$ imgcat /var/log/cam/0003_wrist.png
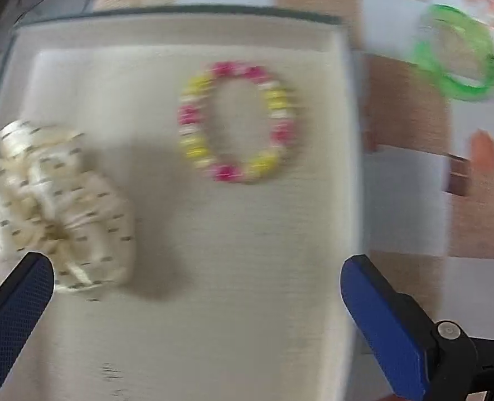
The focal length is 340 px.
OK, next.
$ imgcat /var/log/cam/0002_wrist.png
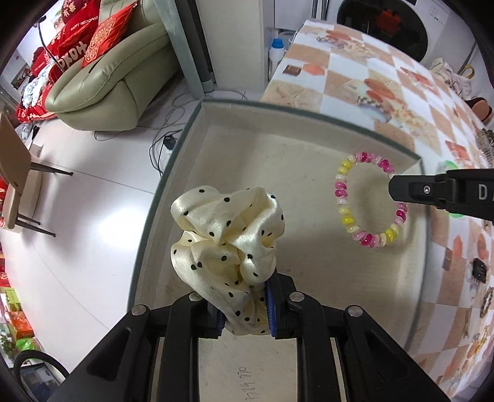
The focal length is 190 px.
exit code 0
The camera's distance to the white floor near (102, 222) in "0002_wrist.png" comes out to 76.8 centimetres.
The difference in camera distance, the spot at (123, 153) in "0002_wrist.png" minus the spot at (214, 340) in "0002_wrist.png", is 73.9 centimetres.
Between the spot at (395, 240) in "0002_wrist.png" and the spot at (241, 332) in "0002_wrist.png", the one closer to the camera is the spot at (241, 332) in "0002_wrist.png".
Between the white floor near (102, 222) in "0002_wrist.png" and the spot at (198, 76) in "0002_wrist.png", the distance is 87.7 centimetres.
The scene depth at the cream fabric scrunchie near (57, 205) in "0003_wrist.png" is 14.8 centimetres.
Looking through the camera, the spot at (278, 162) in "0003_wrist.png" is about 19.1 centimetres away.
